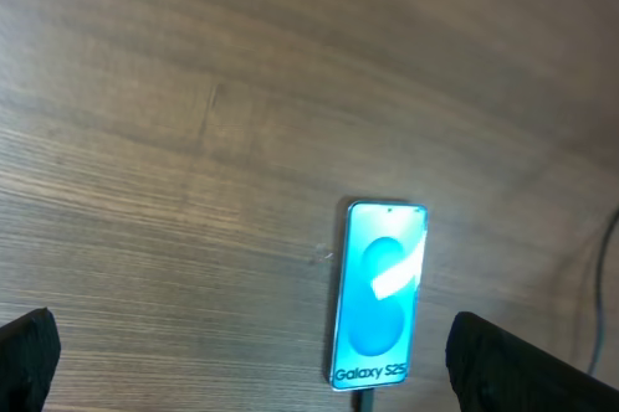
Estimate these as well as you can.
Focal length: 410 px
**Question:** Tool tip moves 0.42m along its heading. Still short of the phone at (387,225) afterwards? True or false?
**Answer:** false

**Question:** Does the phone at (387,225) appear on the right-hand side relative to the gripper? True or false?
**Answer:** true

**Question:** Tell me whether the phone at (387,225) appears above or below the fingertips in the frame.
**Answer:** above

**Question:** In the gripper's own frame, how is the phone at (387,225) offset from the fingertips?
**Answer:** right 0.097m, down 0.086m and forward 0.191m

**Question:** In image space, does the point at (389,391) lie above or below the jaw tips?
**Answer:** below

